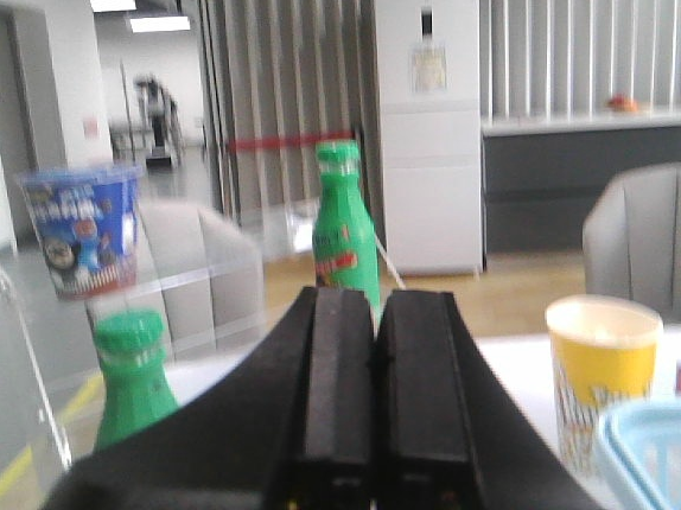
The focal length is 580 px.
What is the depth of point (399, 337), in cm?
9.5
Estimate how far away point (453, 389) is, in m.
0.08
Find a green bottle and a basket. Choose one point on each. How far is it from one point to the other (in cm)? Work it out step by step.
Green bottle: pixel (344, 228), depth ~ 56.8 cm
Basket: pixel (676, 453), depth ~ 46.1 cm
Difference in the image plane ~ 31.8 cm
Depth difference = 56.8 - 46.1 = 10.7 cm
Distance = sqrt(difference in the image plane**2 + depth difference**2) = sqrt(31.8**2 + 10.7**2) = 33.6 cm
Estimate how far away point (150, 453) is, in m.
0.06
